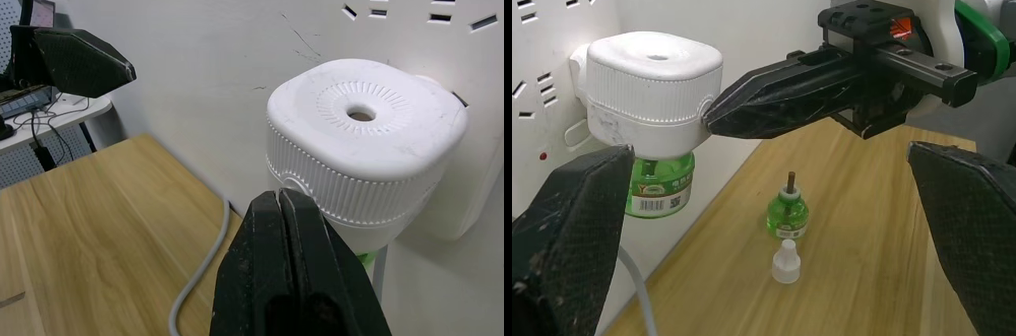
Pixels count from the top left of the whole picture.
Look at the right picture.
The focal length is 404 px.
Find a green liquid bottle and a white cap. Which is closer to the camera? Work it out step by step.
Green liquid bottle: at (658, 184), depth ≈ 18.0 cm
White cap: at (786, 260), depth ≈ 36.9 cm
Compare the depths: 18.0 < 36.9
Closer: green liquid bottle
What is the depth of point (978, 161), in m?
0.080
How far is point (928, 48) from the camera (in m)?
0.191
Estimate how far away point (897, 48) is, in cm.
17.5
